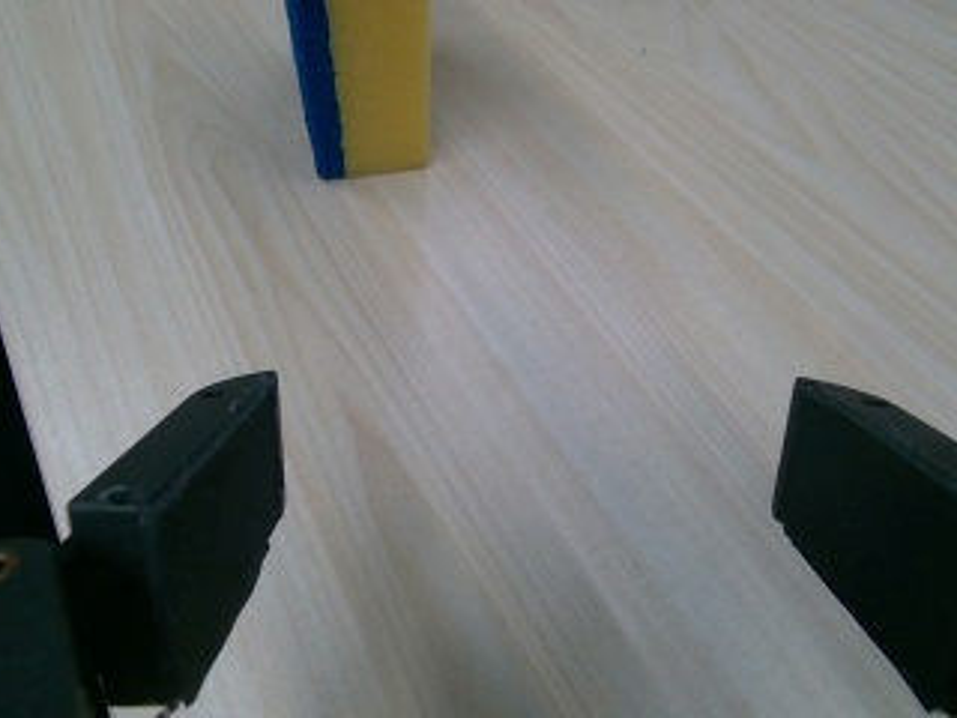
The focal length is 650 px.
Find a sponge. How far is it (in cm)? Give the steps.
Location: (357, 37)
Endpoints: (303, 89), (429, 89)
Size in the image = 429 − 303 = 126 px
Real size ≈ 3.4 cm
Distance from the camera = focal length × real size / size in the image = 650 × 3.4 / 126 = 17.5 cm
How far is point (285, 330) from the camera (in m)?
0.169
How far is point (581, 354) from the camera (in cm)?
16.8
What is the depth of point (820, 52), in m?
0.237
